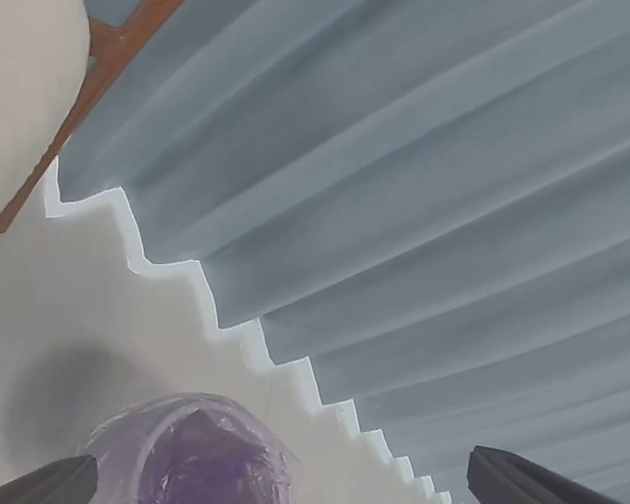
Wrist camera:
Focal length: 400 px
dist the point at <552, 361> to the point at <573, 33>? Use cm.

71.6

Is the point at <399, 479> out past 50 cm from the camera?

yes

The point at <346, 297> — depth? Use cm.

79.4

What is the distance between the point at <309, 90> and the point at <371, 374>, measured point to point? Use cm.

65.0

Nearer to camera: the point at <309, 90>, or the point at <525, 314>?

point at <309, 90>

